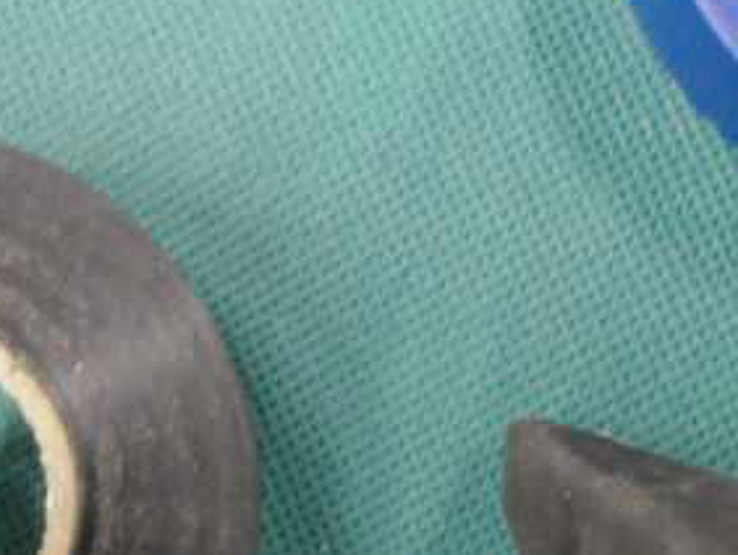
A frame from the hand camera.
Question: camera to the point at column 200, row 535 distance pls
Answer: Roughly 0.154m.

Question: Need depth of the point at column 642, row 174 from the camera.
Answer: Roughly 0.178m.

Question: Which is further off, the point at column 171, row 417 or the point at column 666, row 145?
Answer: The point at column 666, row 145.

